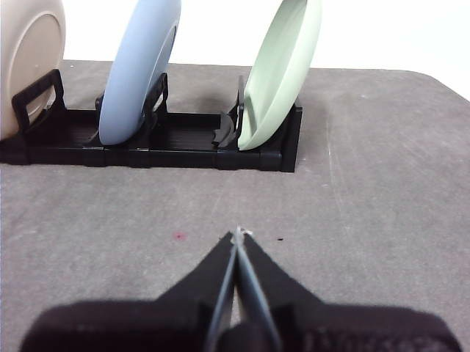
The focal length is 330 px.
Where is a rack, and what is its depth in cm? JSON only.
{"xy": [172, 139], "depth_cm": 43.0}
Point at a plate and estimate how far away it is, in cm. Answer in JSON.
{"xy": [144, 53], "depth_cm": 29.5}
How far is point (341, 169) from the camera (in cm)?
39.3
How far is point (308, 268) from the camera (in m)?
0.268
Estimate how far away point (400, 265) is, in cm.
27.4
